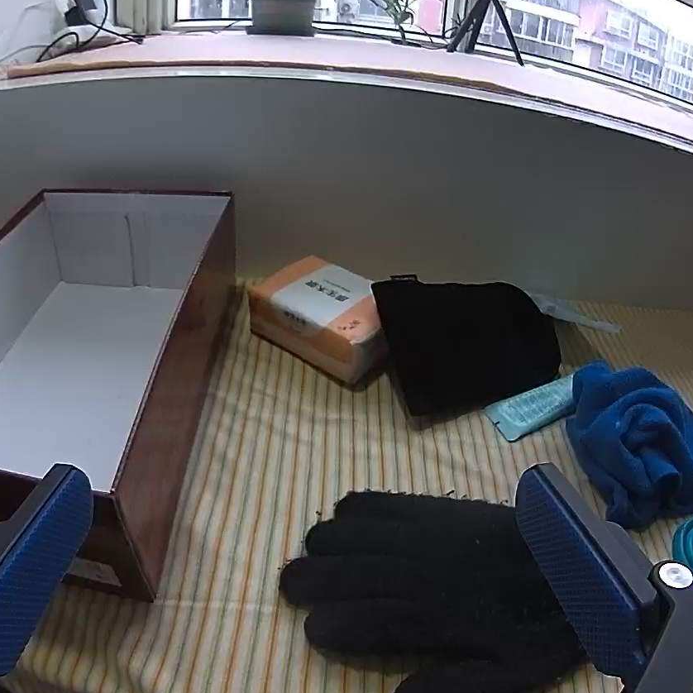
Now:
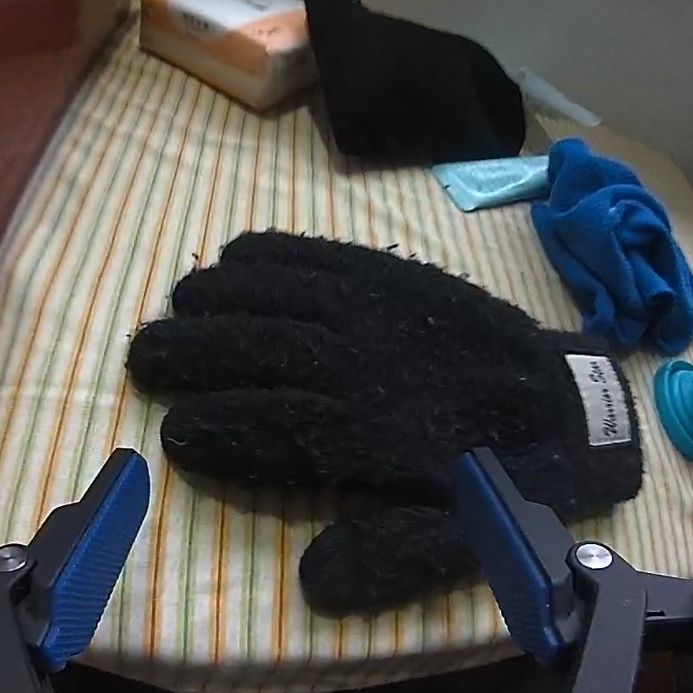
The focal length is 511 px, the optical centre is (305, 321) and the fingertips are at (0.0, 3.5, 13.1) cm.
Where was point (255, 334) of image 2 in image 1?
[360, 566]
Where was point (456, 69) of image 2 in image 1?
[498, 318]
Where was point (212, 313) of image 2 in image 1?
[333, 555]
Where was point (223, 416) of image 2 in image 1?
[343, 616]
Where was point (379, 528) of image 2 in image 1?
[442, 676]
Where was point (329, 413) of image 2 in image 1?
[408, 610]
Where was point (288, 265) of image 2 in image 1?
[380, 518]
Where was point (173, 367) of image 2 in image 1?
[311, 589]
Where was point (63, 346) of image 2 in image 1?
[235, 577]
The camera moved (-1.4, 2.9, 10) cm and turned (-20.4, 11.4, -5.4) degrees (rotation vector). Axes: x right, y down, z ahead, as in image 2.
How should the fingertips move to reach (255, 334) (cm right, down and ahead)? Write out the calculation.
Same point in image 1: (360, 566)
Lens distortion: too large to triangulate
Estimated depth: about 15.4 cm
Right of the camera = (x - centre x) * depth / focal length = (255 - 305) * 15.4 / 511 = -1.5 cm
Down from the camera = (y - centre y) * depth / focal length = (334 - 321) * 15.4 / 511 = 0.4 cm
Offset = (right, down, depth) - fingertips = (-1.5, 0.4, 15.4) - (0.0, 3.5, 13.1) = (-1.5, -3.1, 2.3) cm
Between the fingers? no
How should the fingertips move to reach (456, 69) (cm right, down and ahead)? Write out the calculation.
Same point in image 1: (498, 318)
Lens distortion: too large to triangulate
Estimated depth: about 27.3 cm
Right of the camera: about 9.2 cm
Down from the camera: about -15.2 cm
Offset = (right, down, depth) - fingertips = (9.2, -15.2, 27.3) - (0.0, 3.5, 13.1) = (9.2, -18.7, 14.2) cm
Between the fingers? no
